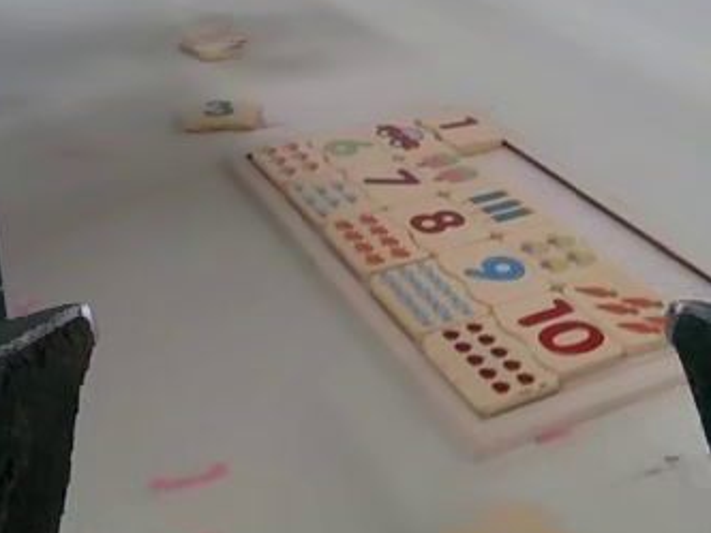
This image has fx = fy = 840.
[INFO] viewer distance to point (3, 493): 7.1 centimetres
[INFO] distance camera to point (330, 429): 24.7 centimetres
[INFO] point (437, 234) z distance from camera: 33.5 centimetres
